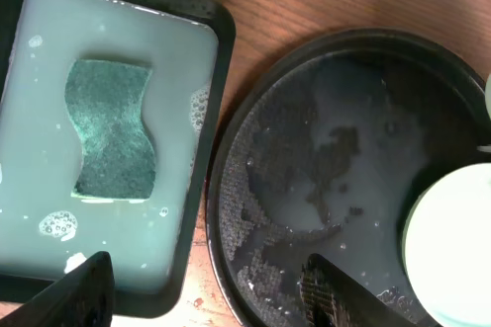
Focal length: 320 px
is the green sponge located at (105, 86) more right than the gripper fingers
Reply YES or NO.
NO

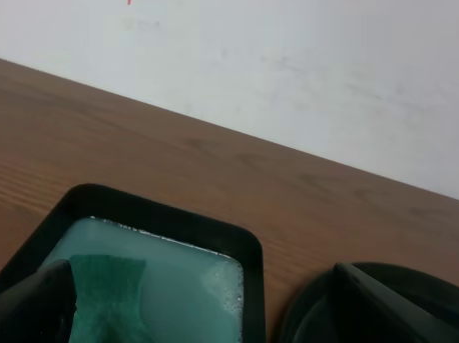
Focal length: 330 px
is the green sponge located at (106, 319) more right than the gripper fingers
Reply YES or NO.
NO

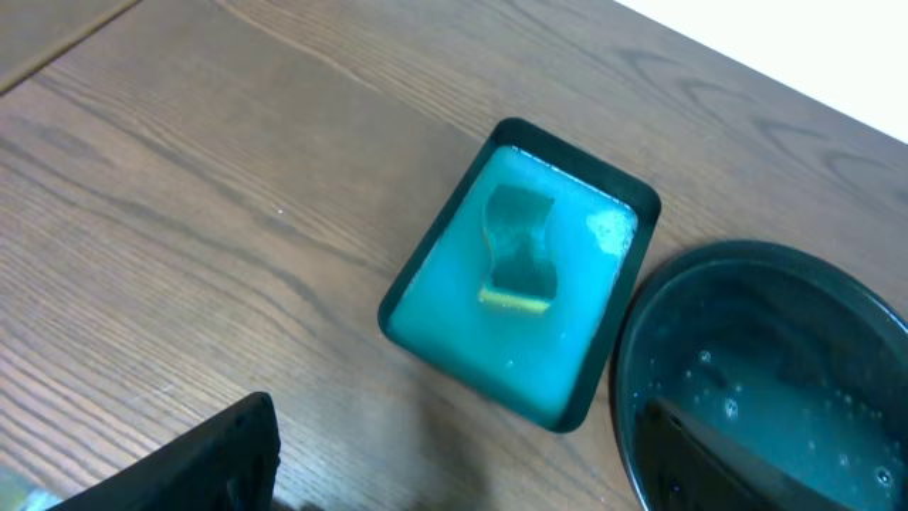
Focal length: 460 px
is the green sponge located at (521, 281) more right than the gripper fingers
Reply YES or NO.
YES

